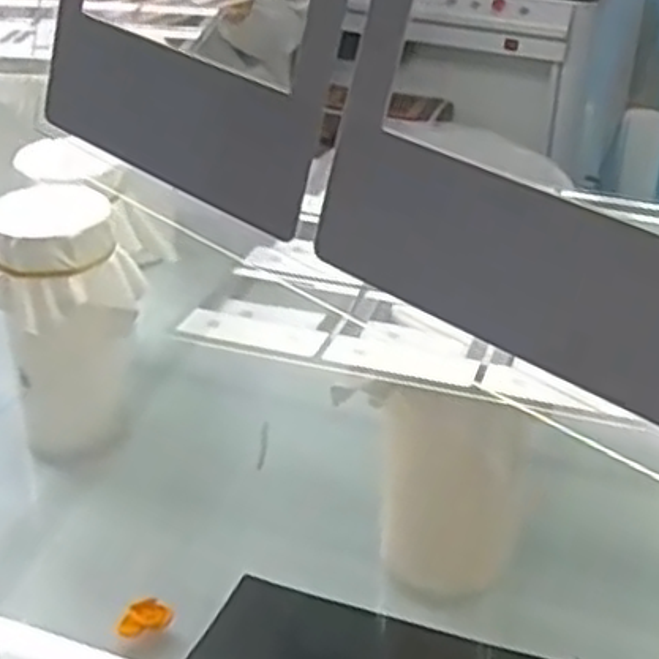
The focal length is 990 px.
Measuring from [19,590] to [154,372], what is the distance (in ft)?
0.702

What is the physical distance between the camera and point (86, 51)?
23.9 centimetres

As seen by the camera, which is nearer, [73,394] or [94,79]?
[94,79]

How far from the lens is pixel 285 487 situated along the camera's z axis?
849 mm

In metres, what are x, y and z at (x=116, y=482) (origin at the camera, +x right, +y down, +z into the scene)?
(-0.188, 0.135, 0.901)

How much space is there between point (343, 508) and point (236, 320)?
0.254 meters

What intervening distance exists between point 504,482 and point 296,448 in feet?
0.877

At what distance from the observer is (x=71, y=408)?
0.876m

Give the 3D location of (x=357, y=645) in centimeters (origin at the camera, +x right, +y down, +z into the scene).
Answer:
(2.5, 26.7, 85.6)

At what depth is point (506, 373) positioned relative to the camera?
0.553 m

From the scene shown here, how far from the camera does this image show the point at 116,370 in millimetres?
898

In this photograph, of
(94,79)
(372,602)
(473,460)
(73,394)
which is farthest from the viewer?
(73,394)

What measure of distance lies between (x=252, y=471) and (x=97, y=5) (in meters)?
0.907

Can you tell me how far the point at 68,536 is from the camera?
35.11 inches

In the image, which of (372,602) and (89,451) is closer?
(372,602)

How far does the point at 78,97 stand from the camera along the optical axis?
24.4 centimetres

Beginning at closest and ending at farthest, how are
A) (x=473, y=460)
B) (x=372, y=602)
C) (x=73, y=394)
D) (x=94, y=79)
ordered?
(x=94, y=79) < (x=473, y=460) < (x=372, y=602) < (x=73, y=394)

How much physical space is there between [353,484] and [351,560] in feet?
0.194

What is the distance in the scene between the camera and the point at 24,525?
0.889 meters

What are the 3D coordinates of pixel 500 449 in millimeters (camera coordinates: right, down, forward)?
(105, 74, 609)

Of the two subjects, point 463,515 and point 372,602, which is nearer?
point 463,515

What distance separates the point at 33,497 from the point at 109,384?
117mm

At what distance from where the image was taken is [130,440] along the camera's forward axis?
2.980ft
